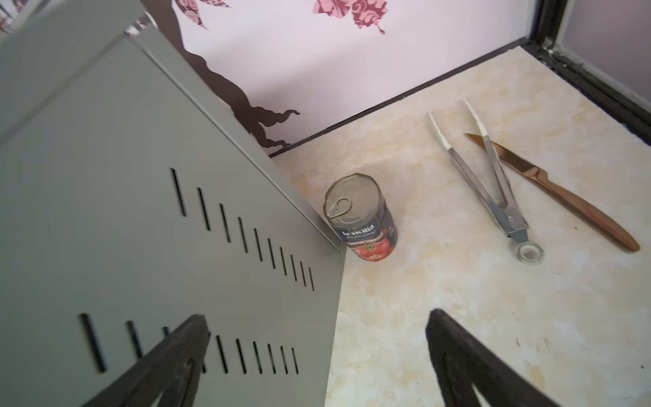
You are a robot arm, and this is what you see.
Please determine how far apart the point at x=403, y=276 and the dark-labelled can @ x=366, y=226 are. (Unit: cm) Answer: 10.5
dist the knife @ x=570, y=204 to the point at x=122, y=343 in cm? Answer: 41.8
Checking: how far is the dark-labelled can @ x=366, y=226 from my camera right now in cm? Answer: 25.8
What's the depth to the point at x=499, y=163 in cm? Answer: 30.3
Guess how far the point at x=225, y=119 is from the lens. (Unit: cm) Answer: 17.7
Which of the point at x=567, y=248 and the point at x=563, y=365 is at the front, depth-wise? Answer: point at x=563, y=365
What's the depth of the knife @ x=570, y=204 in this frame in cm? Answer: 26.0
